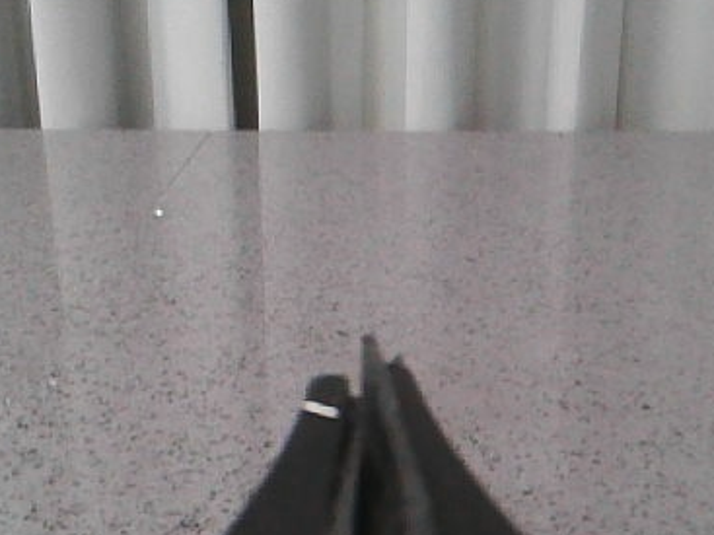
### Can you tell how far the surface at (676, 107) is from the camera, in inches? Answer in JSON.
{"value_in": 29.7}

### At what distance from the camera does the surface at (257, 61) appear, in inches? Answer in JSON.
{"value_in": 29.4}

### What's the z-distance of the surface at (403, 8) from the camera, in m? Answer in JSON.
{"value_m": 0.720}

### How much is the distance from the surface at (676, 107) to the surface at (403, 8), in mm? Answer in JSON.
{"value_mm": 230}

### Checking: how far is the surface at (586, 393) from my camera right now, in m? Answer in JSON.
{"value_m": 0.367}

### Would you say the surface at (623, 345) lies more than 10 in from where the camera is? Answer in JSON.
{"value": true}

